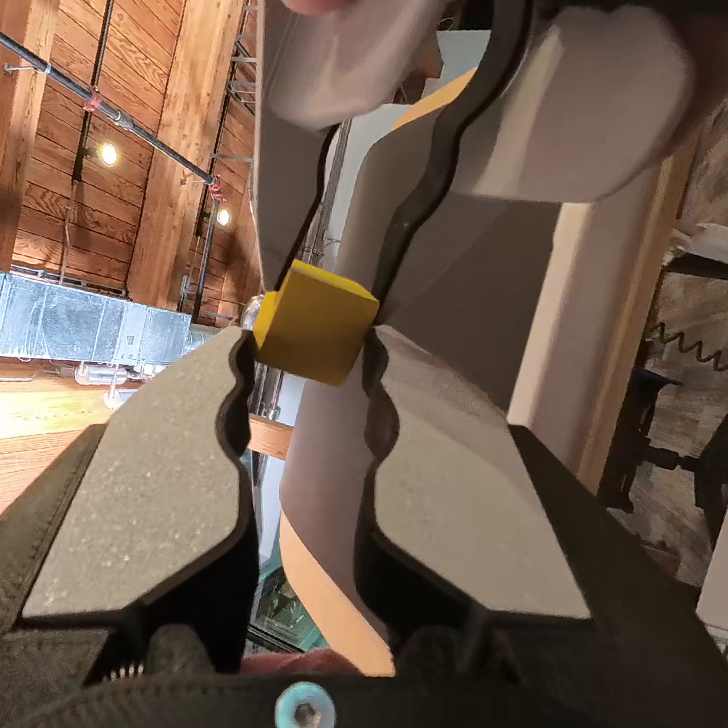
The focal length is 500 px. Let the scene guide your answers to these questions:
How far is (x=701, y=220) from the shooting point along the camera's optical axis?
3.583 metres

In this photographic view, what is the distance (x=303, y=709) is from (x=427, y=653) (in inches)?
0.62

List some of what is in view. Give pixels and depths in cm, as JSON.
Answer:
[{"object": "small yellow wooden cube", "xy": [316, 329], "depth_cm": 12.4}]

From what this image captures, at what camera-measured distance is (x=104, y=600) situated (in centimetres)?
5.9

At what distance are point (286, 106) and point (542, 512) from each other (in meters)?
0.087

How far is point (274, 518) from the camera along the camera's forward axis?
4323 millimetres

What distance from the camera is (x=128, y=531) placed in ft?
0.223

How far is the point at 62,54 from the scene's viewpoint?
2.519m

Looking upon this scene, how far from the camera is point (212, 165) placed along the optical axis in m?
3.973

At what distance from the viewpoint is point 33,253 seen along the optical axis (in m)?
2.608

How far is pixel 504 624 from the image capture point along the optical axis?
0.206 feet

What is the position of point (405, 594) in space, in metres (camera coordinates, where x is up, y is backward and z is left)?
(-0.032, -0.069, -0.005)

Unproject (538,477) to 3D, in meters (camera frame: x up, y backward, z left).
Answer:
(-0.019, -0.084, -0.028)
